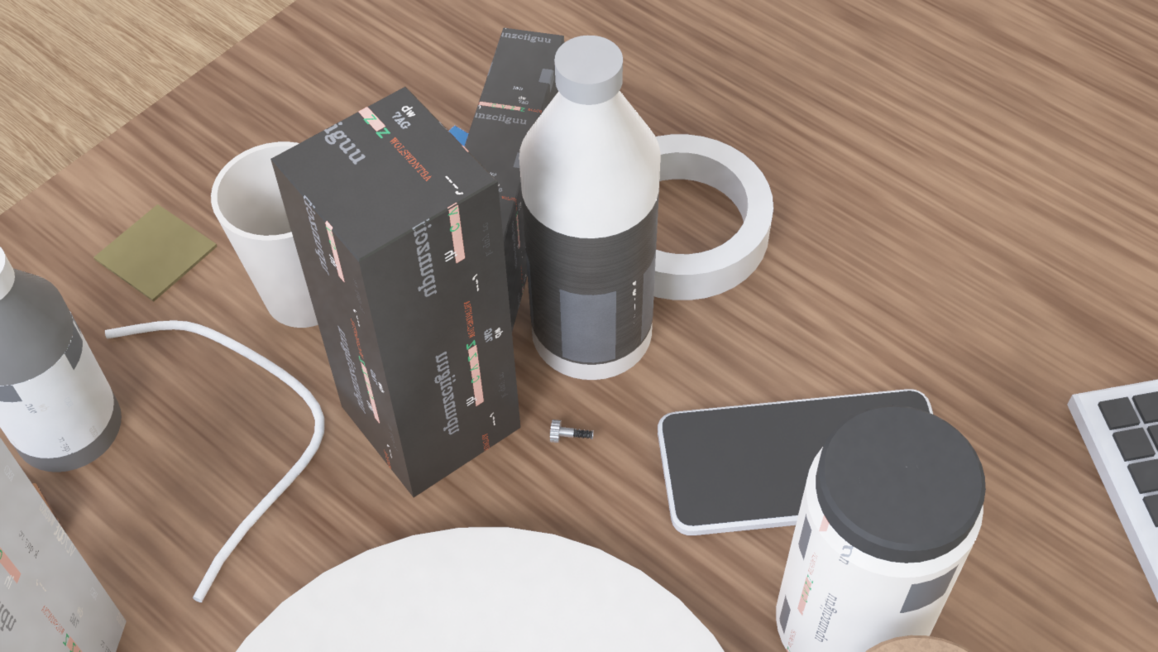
| camera distance the tile near (155, 252) minus the bottle near (590, 218) | 16.6 centimetres. |
| camera distance the point at (323, 378) minus the jar near (880, 531) | 22.5 centimetres. |
| distance camera to the point at (433, 446) | 71.2 centimetres. |
